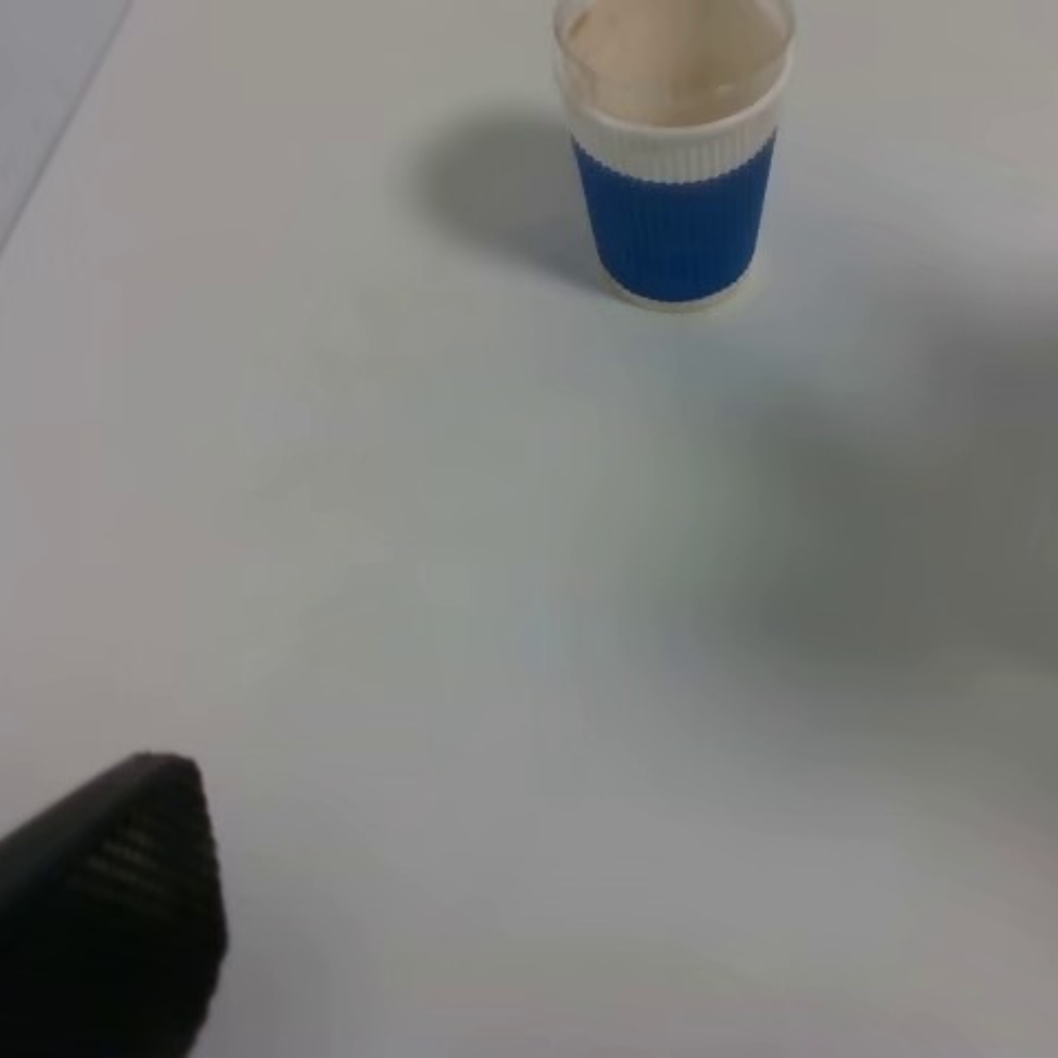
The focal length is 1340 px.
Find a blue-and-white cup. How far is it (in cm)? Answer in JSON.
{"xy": [673, 109], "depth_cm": 37.3}
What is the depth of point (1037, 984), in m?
0.309
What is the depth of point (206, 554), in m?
0.389
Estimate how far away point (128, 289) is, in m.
0.457
